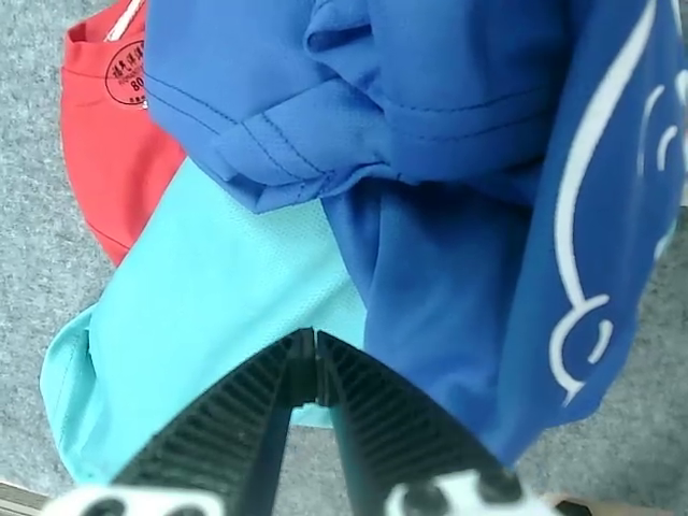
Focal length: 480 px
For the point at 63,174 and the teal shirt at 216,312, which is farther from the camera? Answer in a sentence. Looking at the point at 63,174 and the teal shirt at 216,312, the one further back is the point at 63,174.
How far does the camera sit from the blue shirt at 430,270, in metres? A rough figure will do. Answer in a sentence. From the lens, the blue shirt at 430,270 is about 0.14 m away.
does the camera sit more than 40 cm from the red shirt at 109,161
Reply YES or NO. NO
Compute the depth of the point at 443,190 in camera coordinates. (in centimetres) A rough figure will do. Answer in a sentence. From the lens, the point at 443,190 is about 14 cm away.
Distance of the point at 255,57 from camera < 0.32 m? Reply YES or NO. YES
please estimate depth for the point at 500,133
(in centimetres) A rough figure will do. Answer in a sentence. The estimated depth of the point at 500,133 from the camera is 11 cm.
